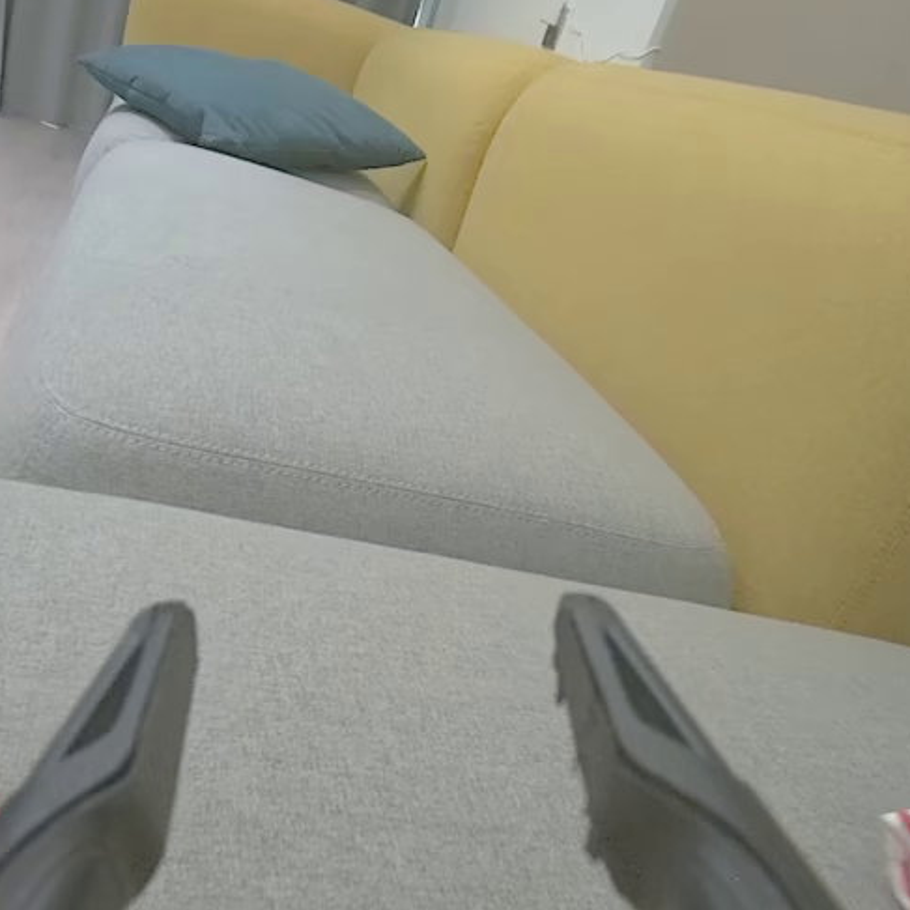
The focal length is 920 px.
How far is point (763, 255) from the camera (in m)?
0.813
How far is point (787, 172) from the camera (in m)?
0.821
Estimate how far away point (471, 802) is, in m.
0.282
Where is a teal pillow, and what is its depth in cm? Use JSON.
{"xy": [245, 107], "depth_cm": 150.6}
